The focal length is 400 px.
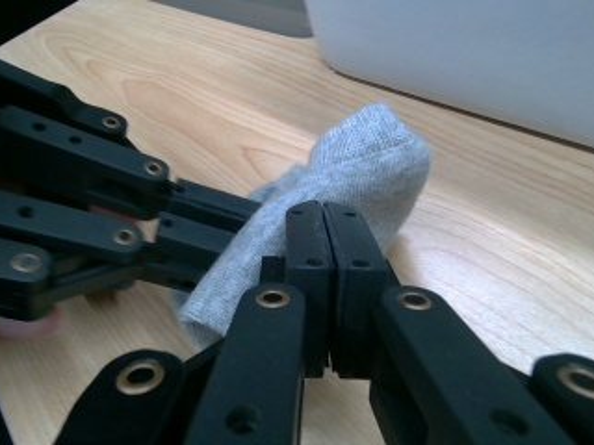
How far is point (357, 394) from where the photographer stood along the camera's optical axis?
0.12 metres

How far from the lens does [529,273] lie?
0.421ft

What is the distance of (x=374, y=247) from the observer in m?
0.08

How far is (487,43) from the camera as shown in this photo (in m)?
0.14

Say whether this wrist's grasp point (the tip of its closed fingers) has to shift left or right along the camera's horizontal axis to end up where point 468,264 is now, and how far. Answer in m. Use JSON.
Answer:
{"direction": "right", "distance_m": 0.051}

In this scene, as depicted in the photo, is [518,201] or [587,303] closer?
[587,303]

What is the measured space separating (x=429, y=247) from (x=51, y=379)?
0.14 metres

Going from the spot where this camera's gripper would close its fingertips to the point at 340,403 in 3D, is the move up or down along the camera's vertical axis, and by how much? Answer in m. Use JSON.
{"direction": "down", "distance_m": 0.046}

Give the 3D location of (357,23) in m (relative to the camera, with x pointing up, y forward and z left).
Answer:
(0.089, 0.180, -0.027)

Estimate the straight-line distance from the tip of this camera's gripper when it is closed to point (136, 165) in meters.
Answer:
0.06

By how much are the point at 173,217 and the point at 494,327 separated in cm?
9.8

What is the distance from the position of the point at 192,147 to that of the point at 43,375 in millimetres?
119

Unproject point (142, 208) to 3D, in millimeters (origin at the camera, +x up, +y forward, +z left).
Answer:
(4, 126, 49)

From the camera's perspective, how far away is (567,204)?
14.0 cm

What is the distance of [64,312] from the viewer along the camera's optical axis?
159 mm

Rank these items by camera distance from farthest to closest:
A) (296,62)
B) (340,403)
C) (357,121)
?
(296,62) > (340,403) > (357,121)

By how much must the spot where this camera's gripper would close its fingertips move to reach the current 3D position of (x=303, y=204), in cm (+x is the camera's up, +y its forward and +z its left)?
(1.0, -2.1, 0.5)

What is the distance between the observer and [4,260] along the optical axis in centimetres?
8.9

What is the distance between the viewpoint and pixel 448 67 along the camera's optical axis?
164 mm

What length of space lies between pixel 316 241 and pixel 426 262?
7.3 cm

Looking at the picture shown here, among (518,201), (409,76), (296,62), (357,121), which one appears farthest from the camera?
(296,62)

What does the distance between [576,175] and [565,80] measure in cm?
3.4

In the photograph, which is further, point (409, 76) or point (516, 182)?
point (409, 76)

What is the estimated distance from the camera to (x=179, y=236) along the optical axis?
9.9 centimetres

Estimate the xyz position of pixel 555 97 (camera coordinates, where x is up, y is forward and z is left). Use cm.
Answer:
(4.4, 14.3, -9.1)

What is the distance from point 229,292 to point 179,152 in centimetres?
13.4

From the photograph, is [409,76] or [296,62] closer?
[409,76]
